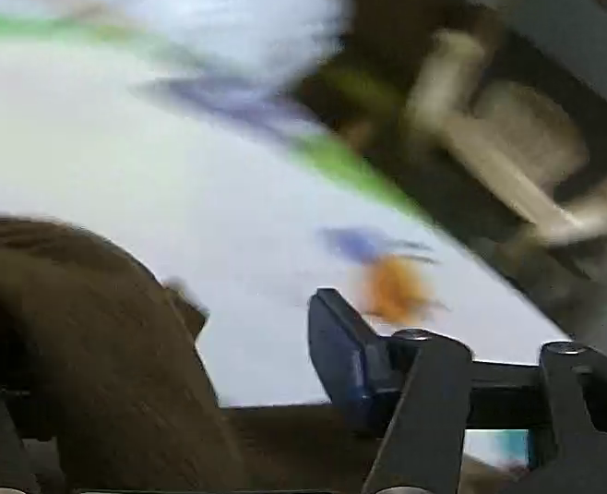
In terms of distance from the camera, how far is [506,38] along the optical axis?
1.246 metres

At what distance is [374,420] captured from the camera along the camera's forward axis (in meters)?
0.109

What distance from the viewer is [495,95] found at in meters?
1.213

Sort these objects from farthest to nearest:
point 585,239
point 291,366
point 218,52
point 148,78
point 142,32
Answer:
1. point 585,239
2. point 218,52
3. point 142,32
4. point 148,78
5. point 291,366

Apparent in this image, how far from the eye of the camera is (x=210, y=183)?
351 millimetres

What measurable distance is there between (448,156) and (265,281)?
1.000 m

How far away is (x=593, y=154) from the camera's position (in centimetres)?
114.8

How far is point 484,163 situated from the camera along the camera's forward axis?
1.184 meters

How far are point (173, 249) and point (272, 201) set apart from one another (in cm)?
8.4

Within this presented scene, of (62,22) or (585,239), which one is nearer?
(62,22)

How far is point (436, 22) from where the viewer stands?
51.11 inches

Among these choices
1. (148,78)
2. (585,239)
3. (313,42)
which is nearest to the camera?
(148,78)

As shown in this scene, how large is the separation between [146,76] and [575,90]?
104.0 centimetres

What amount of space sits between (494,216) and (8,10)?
3.175ft

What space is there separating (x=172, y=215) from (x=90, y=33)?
0.192 metres

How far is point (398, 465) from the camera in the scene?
7.5cm

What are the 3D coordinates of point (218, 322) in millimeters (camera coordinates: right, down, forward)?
(-34, 31, 281)

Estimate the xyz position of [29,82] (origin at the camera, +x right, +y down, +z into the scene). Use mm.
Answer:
(-142, -83, 330)

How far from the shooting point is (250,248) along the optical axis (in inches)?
12.98

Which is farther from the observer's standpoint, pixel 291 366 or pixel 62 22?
pixel 62 22

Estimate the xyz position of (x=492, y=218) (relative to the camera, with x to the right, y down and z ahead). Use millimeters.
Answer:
(337, -44, 1200)

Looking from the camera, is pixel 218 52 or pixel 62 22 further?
pixel 218 52

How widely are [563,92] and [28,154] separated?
1.119m
